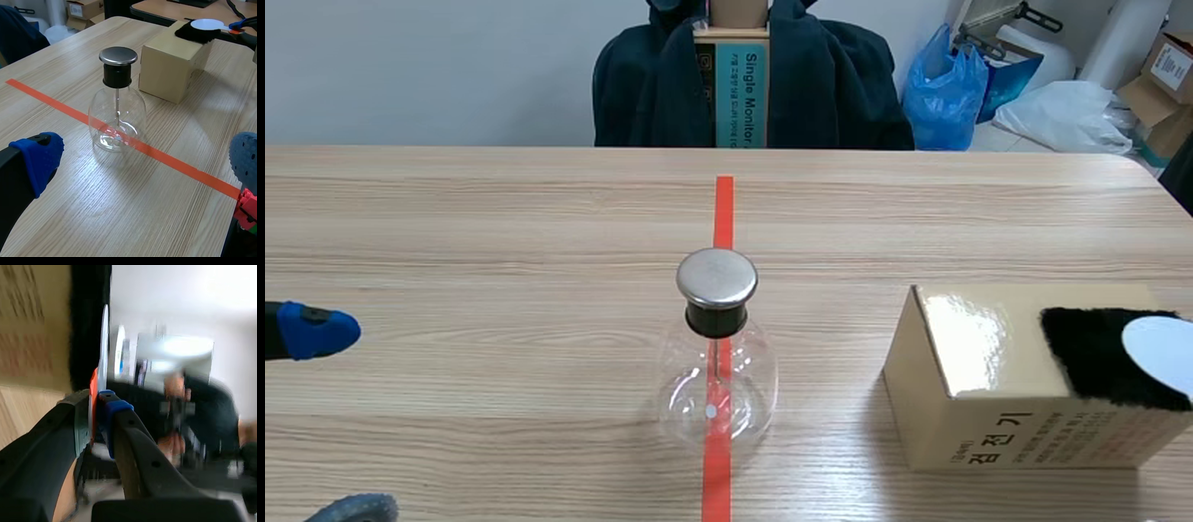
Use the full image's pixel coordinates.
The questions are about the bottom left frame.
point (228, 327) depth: 2.49 m
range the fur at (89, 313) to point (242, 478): 0.85 m
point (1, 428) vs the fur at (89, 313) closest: The fur at (89, 313)
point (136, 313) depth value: 2.49 m
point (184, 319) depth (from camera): 2.48 m
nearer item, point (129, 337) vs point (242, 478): Point (242, 478)
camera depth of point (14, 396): 0.24 m
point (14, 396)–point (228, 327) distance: 2.71 m
